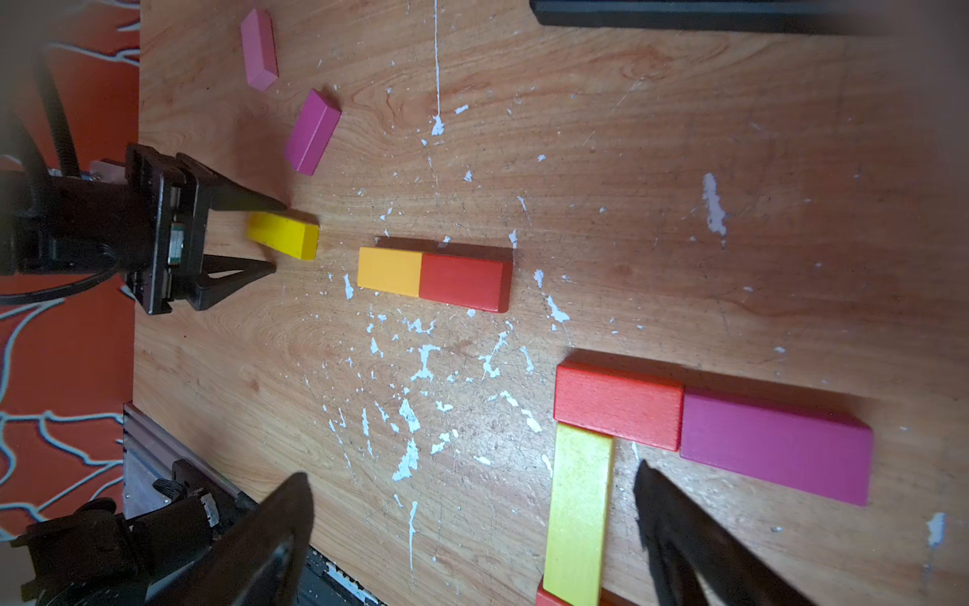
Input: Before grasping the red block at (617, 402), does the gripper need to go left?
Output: Nope.
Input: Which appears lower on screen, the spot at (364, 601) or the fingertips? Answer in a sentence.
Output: In the image, the spot at (364, 601) appears lower than the fingertips.
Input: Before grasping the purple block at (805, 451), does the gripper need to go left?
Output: Nope.
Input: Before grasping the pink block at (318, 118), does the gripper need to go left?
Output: Yep.
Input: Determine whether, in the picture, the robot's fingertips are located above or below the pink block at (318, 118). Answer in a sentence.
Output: In the picture, the robot's fingertips are below the pink block at (318, 118).
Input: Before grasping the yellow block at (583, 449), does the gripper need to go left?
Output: Nope.
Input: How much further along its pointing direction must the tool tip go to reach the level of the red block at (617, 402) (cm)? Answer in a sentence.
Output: Depth-wise, along the approach, the red block at (617, 402) lies in front of the fingers by 6.7cm.
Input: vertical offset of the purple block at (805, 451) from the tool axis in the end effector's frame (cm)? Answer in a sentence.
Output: For the arm to point straight at the purple block at (805, 451), its up/down shift in the tool frame is 2.3cm down.
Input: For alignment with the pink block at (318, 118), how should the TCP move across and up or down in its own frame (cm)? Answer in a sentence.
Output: The alignment correction needed for the pink block at (318, 118) in the gripper frame is 13.3cm left and 8.5cm up.
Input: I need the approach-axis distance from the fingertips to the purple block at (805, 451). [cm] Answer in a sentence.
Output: Moving straight along its axis, the tool tip reaches the level of the purple block at (805, 451) after 3.3cm.
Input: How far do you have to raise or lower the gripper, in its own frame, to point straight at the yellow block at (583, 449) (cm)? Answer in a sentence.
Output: The up/down move of the end effector in its own frame that lines it up with the yellow block at (583, 449) is 5.9cm down.
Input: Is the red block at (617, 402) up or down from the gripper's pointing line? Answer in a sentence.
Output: For pointing at the red block at (617, 402), the required vertical shift in the end effector's frame is down.
